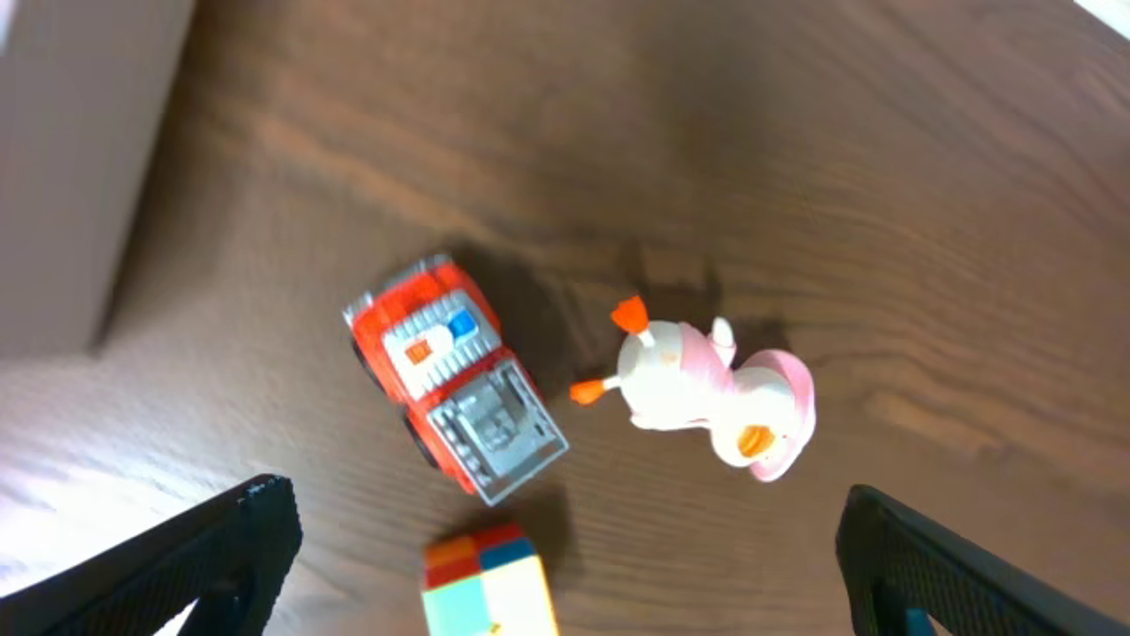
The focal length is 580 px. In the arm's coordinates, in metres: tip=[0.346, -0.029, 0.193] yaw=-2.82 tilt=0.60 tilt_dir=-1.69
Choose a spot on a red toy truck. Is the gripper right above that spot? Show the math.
Red toy truck: at (451, 371)
Where the gripper would land: (468, 444)
Gap right in the image ~ -0.006 m
Gap up in the image ~ 0.026 m
Image right, in the arm's axes = (cos(yaw), sin(yaw)) = (cos(-2.82), sin(-2.82)) = (-0.949, -0.316)
Image up, in the arm's axes = (-sin(yaw), cos(yaw)) = (0.316, -0.949)
Move = gap right * image right + gap up * image up = -0.006 * (-0.949, -0.316) + 0.026 * (0.316, -0.949) = (0.014, -0.023) m
Target = tip + move = (0.346, -0.029) + (0.014, -0.023) = (0.360, -0.052) m
Distance to move = sqrt(0.014**2 + (-0.023)**2) = 0.027 m
Lined up (within 0.02 m)? 0.027 >= 0.02, so no
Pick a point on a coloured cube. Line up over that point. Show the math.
Coloured cube: at (491, 583)
Where the gripper would land: (468, 444)
Gap right in the image ~ 0.015 m
Gap up in the image ~ -0.062 m
Image right, in the arm's axes = (cos(yaw), sin(yaw)) = (cos(-2.82), sin(-2.82)) = (-0.949, -0.316)
Image up, in the arm's axes = (-sin(yaw), cos(yaw)) = (0.316, -0.949)
Move = gap right * image right + gap up * image up = 0.015 * (-0.949, -0.316) + (-0.062) * (0.316, -0.949) = (-0.034, 0.054) m
Target = tip + move = (0.346, -0.029) + (-0.034, 0.054) = (0.312, 0.025) m
Distance to move = sqrt((-0.034)**2 + 0.054**2) = 0.064 m
Already lined up (within 0.02 m)? 0.064 >= 0.02, so no
